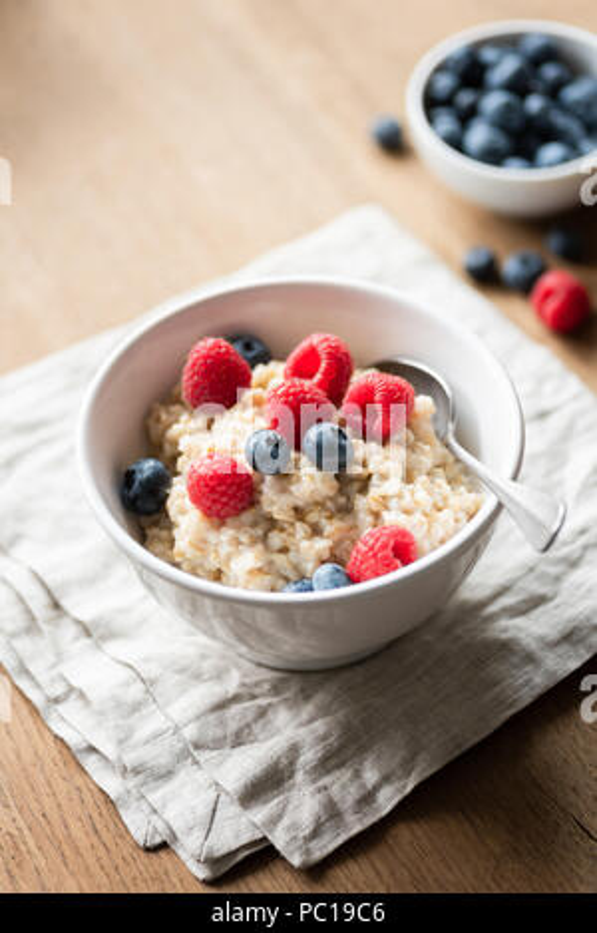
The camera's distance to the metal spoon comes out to 18.6 in.
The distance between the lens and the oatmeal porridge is 19.1 in.
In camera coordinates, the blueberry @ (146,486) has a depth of 19.8 in.
